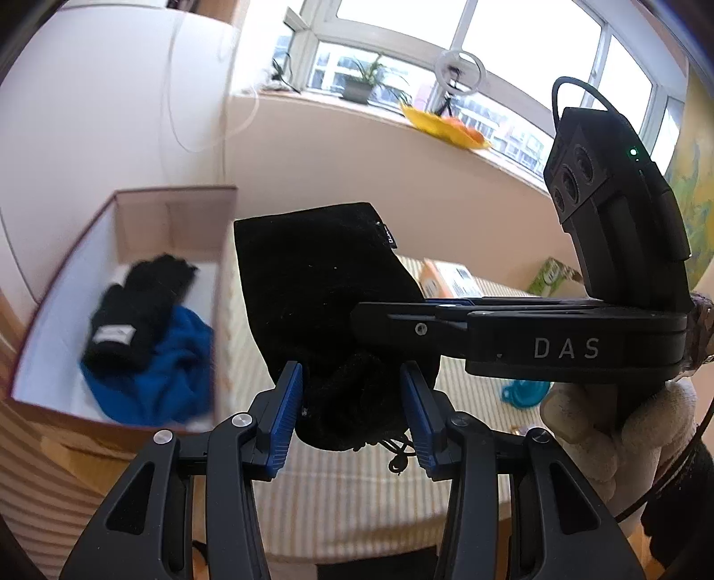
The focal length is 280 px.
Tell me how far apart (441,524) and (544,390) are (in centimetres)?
23.3

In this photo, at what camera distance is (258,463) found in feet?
0.21

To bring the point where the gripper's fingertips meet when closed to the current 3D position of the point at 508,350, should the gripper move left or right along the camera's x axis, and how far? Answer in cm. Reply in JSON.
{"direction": "right", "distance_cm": 4.4}

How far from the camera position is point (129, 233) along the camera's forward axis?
0.29m

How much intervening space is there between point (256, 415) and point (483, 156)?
0.82 m

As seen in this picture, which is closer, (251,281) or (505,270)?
(251,281)

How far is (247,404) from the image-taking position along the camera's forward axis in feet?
0.74

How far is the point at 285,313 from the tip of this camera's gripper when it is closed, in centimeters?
4.2

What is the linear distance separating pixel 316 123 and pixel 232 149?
23.3cm

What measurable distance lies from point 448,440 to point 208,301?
0.984 feet

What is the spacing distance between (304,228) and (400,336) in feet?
0.30

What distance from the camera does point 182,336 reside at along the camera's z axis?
0.697ft

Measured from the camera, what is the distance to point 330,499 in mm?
186

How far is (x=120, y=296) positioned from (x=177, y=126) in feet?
1.26

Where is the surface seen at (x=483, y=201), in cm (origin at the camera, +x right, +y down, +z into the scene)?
(37.8, -27.4, 69.4)

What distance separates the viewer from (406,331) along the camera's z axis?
10.7 cm

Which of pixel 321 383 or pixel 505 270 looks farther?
pixel 505 270

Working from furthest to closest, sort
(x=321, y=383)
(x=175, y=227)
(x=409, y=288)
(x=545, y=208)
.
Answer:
(x=545, y=208)
(x=175, y=227)
(x=409, y=288)
(x=321, y=383)

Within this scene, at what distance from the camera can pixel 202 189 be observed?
29.5 centimetres

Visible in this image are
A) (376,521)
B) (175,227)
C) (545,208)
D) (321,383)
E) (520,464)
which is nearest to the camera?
(520,464)

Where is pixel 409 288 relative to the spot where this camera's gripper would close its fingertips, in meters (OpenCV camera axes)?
(0.032, -0.039, 0.019)

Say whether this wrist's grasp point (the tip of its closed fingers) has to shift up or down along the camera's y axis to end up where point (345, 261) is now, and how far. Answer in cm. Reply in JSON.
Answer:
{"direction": "up", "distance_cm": 5.5}

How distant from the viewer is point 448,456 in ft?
0.22

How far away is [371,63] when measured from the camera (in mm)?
907

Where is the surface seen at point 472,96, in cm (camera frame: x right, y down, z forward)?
(61.7, -102.3, 102.7)

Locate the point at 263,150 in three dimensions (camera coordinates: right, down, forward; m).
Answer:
(-0.227, -0.379, 0.617)
